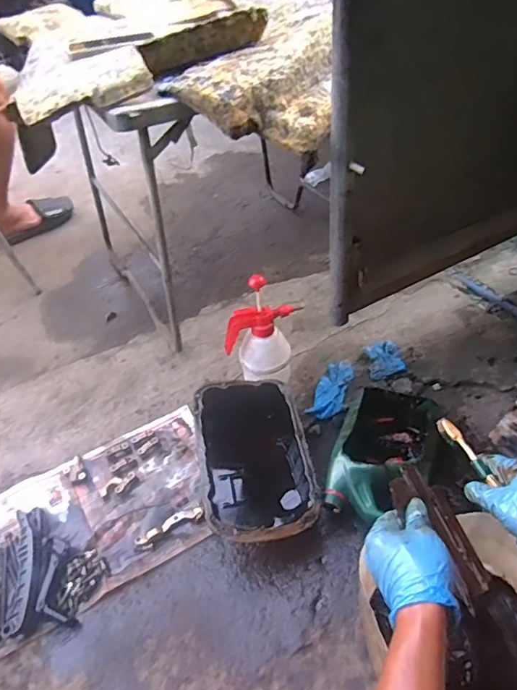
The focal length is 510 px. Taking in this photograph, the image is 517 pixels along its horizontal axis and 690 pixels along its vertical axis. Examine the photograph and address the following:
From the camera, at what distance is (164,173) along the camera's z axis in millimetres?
2037

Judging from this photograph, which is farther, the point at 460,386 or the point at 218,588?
the point at 460,386

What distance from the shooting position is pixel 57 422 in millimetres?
1186

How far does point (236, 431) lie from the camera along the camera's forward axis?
102.7 cm

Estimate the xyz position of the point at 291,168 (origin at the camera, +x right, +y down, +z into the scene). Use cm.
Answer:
(11.5, -60.4, 175.5)

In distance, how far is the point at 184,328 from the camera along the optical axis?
1394 millimetres

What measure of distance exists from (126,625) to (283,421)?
469 millimetres

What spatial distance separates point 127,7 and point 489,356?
124.7cm

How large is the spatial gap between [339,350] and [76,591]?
77.9cm

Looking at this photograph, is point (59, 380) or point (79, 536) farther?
point (59, 380)

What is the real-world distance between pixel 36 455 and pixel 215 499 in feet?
1.545

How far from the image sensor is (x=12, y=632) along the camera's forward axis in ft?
2.852

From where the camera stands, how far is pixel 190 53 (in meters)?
0.897

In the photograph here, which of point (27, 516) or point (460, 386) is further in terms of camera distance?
point (460, 386)

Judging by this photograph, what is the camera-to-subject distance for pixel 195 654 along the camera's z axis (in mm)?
832

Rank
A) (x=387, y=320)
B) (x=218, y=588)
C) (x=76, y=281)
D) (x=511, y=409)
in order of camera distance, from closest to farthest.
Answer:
(x=218, y=588) < (x=511, y=409) < (x=387, y=320) < (x=76, y=281)

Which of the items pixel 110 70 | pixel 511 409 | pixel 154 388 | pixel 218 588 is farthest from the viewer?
pixel 154 388

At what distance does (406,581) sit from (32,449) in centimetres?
95.1

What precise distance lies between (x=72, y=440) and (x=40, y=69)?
76.2 cm

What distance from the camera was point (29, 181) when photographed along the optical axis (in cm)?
185.5

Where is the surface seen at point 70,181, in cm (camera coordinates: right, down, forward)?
(-69.9, -61.1, 195.5)

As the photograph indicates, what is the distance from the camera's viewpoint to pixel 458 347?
1.276 m

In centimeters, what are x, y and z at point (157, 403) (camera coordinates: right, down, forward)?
(-23.7, 14.1, 121.3)
